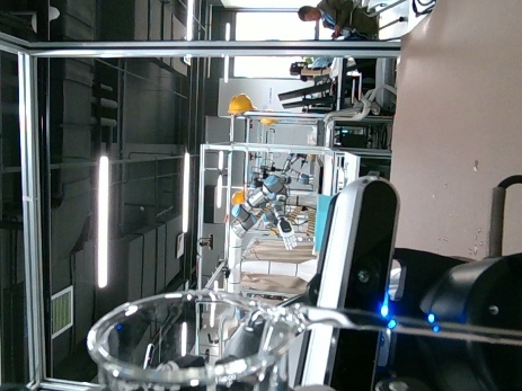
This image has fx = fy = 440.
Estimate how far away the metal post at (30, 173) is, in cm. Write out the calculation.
True size ≈ 110.3 cm
Edge pixels: (27, 54), (37, 384)
Size in the image = sqrt((37 - 27)^2 + (384 - 54)^2) = 330 px
Distance from the camera = focal length * true size / size in the image = 440 * 110.3 / 330 = 147.1 cm
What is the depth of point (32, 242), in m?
1.438
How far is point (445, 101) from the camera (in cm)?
80.6
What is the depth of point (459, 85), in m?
0.743
